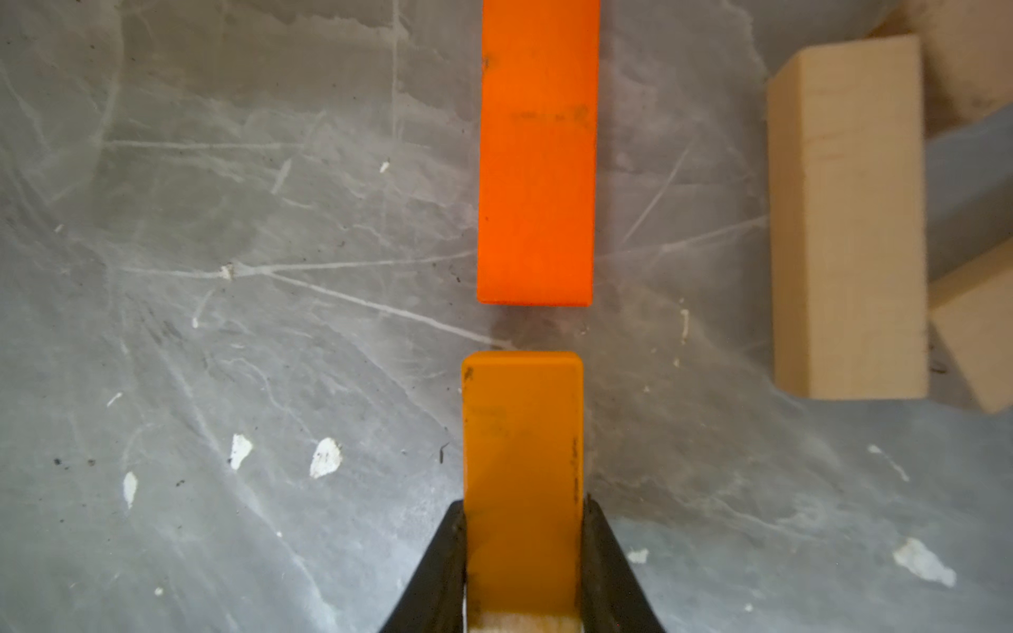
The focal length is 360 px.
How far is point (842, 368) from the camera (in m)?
0.081
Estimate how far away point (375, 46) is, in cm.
10.8
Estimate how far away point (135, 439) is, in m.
0.119
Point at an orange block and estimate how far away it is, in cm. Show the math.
Position in the image: (540, 36)
Edge pixels: (480, 150), (594, 153)
Apparent span = sqrt((594 - 480)**2 + (153 - 150)**2) = 114 px
Actual span ~ 2.8 cm
Distance from the camera = focal length * actual span / apparent span = 360 * 2.8 / 114 = 8.8 cm
